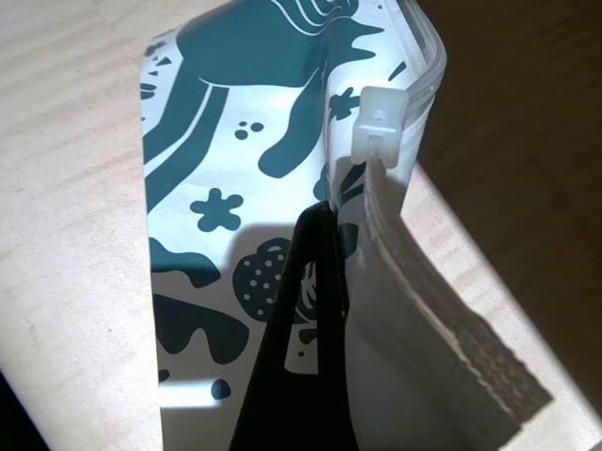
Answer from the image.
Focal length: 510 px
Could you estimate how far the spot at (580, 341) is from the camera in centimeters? roughly 23.1 cm
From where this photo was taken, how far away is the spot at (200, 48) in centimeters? roughly 16.4 cm
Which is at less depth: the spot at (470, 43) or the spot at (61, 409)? the spot at (61, 409)
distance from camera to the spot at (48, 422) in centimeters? roughly 21.2 cm
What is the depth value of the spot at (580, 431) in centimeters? roughly 22.5 cm
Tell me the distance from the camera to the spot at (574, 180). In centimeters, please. roughly 24.2 cm
